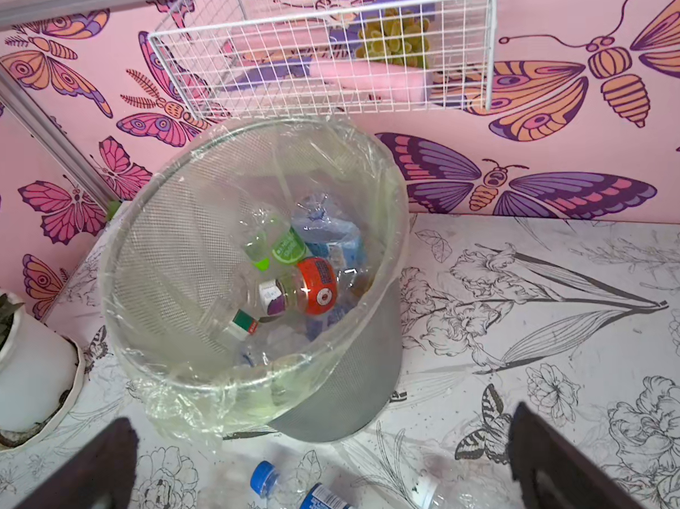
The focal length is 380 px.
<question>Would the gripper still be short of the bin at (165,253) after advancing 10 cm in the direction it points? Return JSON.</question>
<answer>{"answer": true}</answer>
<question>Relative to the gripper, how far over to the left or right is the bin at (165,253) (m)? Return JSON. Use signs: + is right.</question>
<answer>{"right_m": -0.162}</answer>
